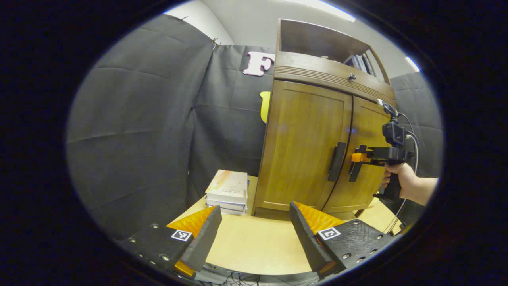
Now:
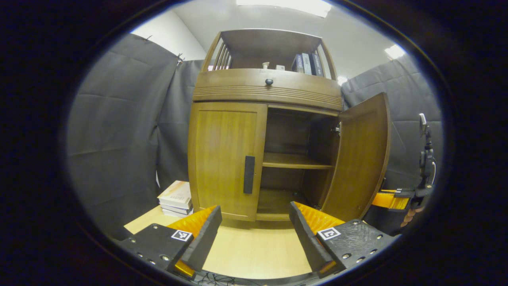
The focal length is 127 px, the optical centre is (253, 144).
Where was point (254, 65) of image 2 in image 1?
hidden
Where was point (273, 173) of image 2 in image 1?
hidden
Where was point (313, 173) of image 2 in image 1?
hidden
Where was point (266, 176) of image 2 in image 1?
hidden
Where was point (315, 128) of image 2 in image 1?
hidden
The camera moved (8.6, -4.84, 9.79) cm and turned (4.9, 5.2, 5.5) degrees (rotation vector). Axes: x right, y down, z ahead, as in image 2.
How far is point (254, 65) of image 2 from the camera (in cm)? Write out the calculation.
Same point in image 1: hidden, so can't triangulate
Depth ≈ 73.9 cm
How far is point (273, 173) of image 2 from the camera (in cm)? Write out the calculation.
Same point in image 1: hidden, so can't triangulate
Depth ≈ 82.0 cm
